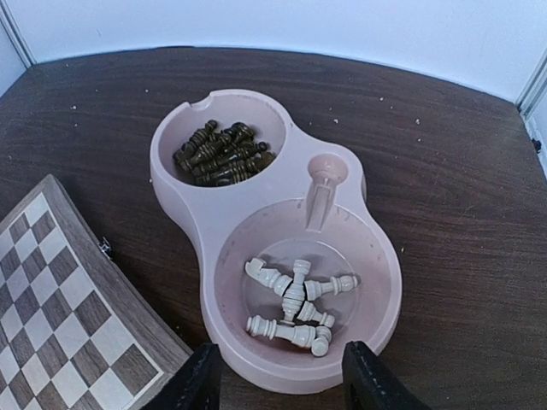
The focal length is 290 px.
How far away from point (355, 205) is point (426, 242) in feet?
0.321

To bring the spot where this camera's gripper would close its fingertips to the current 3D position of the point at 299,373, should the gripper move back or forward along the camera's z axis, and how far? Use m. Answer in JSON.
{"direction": "forward", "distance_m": 0.062}

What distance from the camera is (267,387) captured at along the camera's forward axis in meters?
0.177

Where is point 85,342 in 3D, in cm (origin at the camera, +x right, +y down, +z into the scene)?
(-15.6, 11.3, 18.1)

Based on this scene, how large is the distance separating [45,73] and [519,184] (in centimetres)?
91.3

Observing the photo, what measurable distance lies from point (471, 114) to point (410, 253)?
271mm

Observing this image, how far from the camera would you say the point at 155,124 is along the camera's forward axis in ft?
1.127

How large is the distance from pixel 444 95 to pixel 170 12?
0.486m

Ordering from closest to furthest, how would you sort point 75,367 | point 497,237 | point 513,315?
point 75,367 < point 513,315 < point 497,237

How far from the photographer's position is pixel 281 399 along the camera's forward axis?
186 millimetres

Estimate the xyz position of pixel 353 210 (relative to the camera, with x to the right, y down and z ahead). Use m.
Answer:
(0.057, 0.006, 0.214)

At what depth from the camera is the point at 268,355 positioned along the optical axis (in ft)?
0.559

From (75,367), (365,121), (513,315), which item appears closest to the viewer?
(75,367)

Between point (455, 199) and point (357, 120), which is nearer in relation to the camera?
point (455, 199)

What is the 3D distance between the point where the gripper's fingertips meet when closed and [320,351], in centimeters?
9.8

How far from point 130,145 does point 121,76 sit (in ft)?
0.631

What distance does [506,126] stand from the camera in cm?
34.8

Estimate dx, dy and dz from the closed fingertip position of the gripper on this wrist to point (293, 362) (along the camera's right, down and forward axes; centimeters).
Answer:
(0.9, 4.8, 7.5)

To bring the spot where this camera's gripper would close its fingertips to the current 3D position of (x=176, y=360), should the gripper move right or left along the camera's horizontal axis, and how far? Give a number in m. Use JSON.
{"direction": "left", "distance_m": 0.075}

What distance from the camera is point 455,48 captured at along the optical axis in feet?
1.217

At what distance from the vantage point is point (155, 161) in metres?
0.243

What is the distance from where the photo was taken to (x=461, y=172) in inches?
11.73

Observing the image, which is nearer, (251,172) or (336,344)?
(336,344)

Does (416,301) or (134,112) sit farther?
(134,112)

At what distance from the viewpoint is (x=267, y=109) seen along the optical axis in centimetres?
28.4

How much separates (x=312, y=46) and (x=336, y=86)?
0.124 m

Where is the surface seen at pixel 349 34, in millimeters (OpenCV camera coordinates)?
(116, -273, 409)
